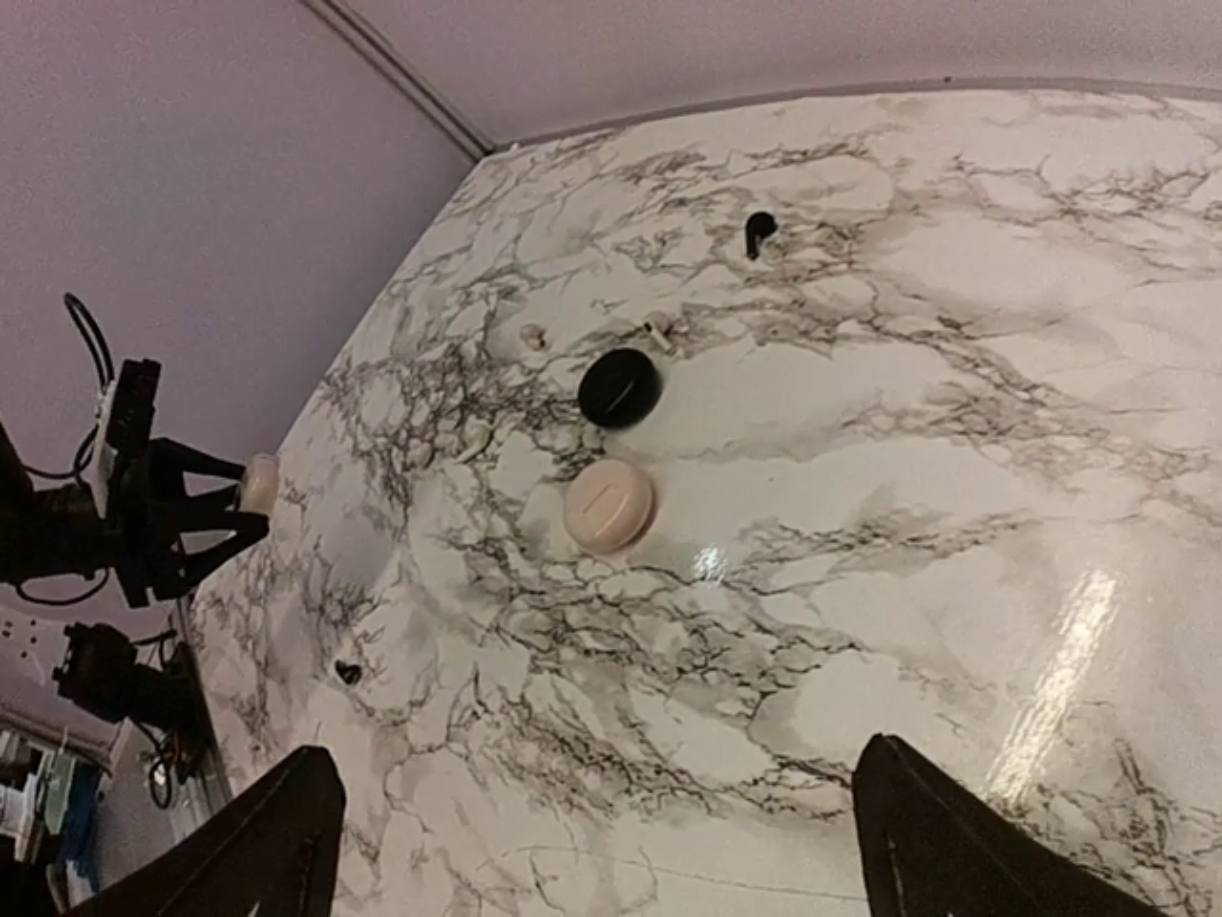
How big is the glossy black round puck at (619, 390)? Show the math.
Actual size: about 4.5 cm
Opposite edges: (619, 350), (619, 426)
Size in pixels = 426 - 350 = 76 px
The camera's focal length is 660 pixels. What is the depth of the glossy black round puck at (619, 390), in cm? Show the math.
Distance from the camera = focal length * actual size / size in pixels = 660 * 4.5 / 76 = 39.1 cm
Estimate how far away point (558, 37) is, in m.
0.556
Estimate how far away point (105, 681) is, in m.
0.490
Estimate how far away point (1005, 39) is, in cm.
30.3
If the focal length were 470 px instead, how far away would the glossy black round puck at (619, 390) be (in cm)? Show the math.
Distance from the camera = focal length * actual size / size in pixels = 470 * 4.5 / 76 = 27.8 cm
